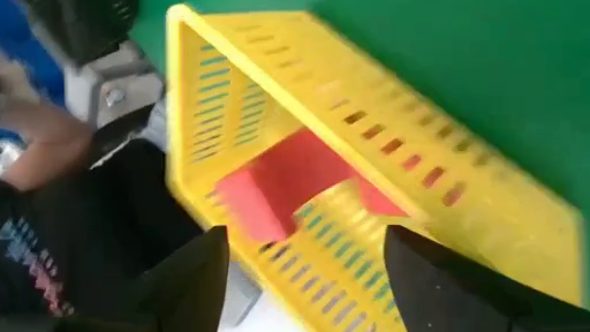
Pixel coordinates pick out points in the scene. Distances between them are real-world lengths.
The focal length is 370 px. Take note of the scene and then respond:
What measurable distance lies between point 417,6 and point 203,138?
0.108m

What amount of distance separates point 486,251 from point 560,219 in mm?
41

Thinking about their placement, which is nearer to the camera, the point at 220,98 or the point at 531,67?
the point at 531,67

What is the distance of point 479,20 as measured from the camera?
0.383 ft

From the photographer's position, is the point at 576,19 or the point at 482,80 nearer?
the point at 576,19

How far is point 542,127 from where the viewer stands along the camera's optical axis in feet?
0.394

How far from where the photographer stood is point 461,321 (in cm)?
7.0

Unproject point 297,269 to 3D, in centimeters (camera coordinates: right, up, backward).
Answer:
(0.1, -5.3, -18.9)

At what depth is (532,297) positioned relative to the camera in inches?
2.54

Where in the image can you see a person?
(27, 232)

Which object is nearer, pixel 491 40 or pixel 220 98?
pixel 491 40

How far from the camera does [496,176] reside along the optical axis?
0.408 feet

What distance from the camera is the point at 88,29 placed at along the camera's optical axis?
0.224 metres

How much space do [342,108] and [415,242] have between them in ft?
0.153

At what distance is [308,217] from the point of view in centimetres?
20.2

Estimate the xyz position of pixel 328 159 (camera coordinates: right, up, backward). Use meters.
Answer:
(0.014, 0.003, -0.162)

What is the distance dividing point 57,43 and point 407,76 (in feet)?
0.743

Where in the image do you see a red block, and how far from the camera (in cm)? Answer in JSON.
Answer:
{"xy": [286, 186], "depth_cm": 15.0}

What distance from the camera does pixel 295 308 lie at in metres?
0.179
